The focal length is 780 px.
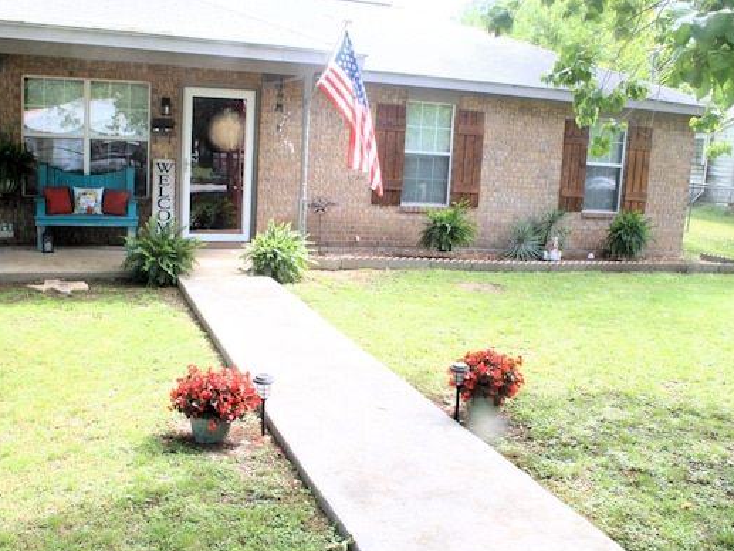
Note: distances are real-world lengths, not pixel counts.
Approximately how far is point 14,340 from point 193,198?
5076mm

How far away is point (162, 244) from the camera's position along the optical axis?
8.66 m

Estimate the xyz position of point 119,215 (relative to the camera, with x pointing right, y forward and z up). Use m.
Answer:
(-3.15, 9.87, 0.77)

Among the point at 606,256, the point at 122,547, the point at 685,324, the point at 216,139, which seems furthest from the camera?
the point at 606,256

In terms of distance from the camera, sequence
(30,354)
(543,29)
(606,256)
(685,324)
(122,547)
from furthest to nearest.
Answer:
(543,29)
(606,256)
(685,324)
(30,354)
(122,547)

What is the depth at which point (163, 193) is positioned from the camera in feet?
34.5

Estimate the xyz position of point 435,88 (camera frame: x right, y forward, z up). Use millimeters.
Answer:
(1000, 11568, 2747)

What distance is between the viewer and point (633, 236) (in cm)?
1285

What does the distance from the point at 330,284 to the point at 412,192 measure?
3349 mm

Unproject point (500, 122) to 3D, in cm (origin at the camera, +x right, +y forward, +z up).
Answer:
(207, 1227, 237)

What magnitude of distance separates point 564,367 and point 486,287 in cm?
355

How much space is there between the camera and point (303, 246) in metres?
9.63

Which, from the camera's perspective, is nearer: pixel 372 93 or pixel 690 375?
pixel 690 375

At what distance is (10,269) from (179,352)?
11.7ft

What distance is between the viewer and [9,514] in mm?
3347

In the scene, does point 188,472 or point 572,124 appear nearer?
point 188,472

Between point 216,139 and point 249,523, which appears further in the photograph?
point 216,139

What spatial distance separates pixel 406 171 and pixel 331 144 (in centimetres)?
135

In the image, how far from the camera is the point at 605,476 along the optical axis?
423 centimetres

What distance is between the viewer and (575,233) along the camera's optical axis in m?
13.2

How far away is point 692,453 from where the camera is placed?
462 cm

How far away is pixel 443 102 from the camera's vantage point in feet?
39.0

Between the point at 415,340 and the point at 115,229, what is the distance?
5589mm
